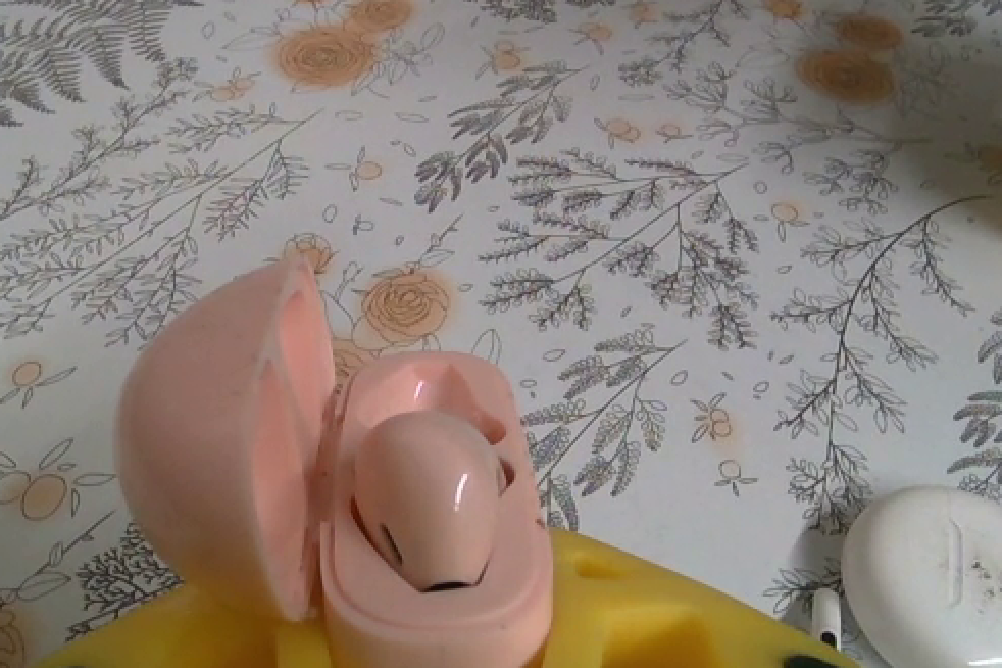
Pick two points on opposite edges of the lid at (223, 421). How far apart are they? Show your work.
True size ≈ 3.0 cm
Edges: (207, 589), (237, 277)
Apparent size = sqrt((237 - 207)^2 + (589 - 277)^2) = 313 px
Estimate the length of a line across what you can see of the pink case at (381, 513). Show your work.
True size ≈ 4.4 cm
Edges: (178, 318), (538, 664)
Apparent size = sqrt((538 - 178)^2 + (664 - 318)^2) = 499 px
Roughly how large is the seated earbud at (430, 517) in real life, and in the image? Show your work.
True size ≈ 1.4 cm
Edges: (430, 411), (430, 589)
Apparent size = 589 - 411 = 178 px
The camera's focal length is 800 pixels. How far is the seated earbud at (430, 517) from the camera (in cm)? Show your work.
Distance = focal length * true size / apparent size = 800 * 1.4 / 178 = 6.3 cm
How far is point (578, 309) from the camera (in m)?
0.250
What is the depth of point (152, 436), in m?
0.063
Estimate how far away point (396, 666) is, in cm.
6.2
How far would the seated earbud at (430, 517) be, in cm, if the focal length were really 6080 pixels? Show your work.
Distance = focal length * true size / apparent size = 6080 * 1.4 / 178 = 47.8 cm
